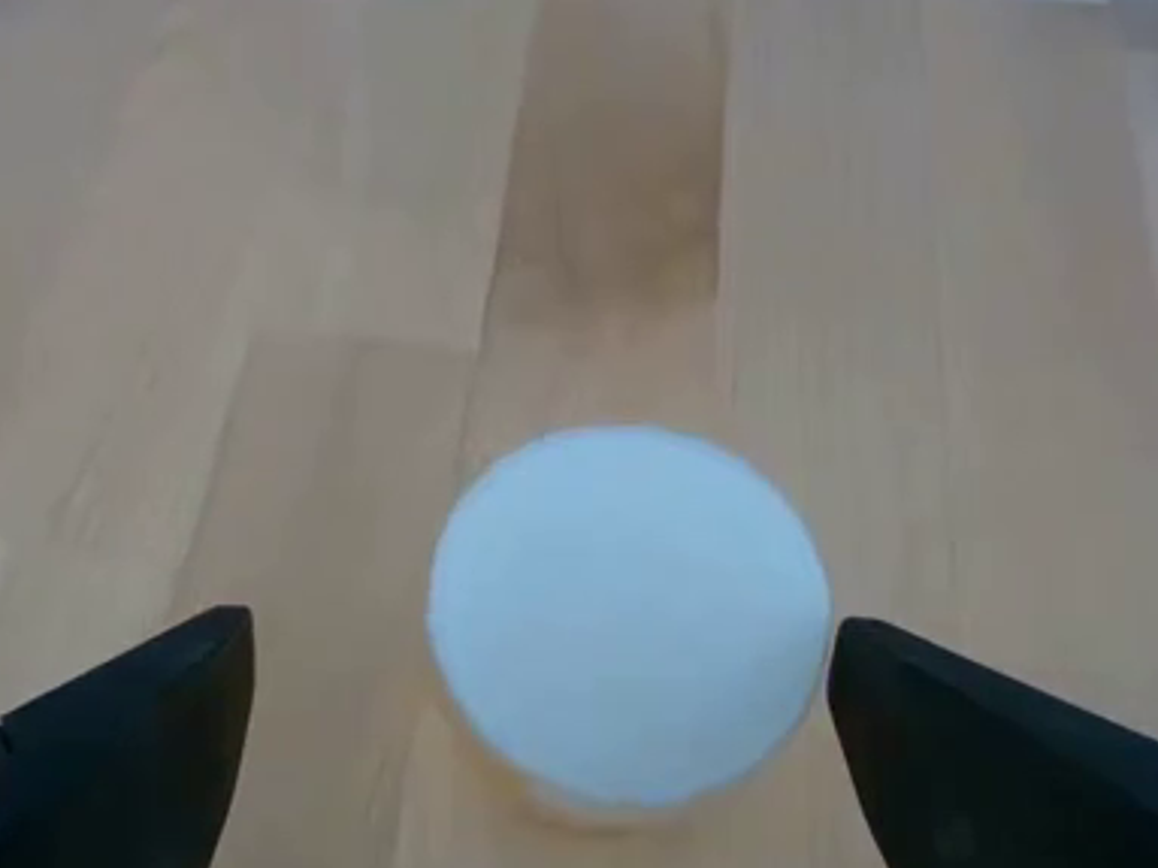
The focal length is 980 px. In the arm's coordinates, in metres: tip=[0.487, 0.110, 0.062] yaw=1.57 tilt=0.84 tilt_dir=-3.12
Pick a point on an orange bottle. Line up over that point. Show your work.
Orange bottle: at (630, 621)
Spot straight below the gripper: (546, 660)
Gap right in the image: about 0.010 m
Gap up in the image: about 0.005 m
Image right, in the arm's axes = (cos(yaw), sin(yaw)) = (cos(1.57), sin(1.57)) = (0.001, 1.000)
Image up, in the arm's axes = (-sin(yaw), cos(yaw)) = (-1.000, 0.001)
Move = gap right * image right + gap up * image up = 0.010 * (0.001, 1.000) + 0.005 * (-1.000, 0.001) = (-0.005, 0.010) m
Goal = tip + move = (0.487, 0.110) + (-0.005, 0.010) = (0.482, 0.120) m
Length of the move = sqrt((-0.005)^2 + 0.010^2) = 0.011 m
Lined up before moving (within 0.02 m)? 0.011 < 0.02, so yes
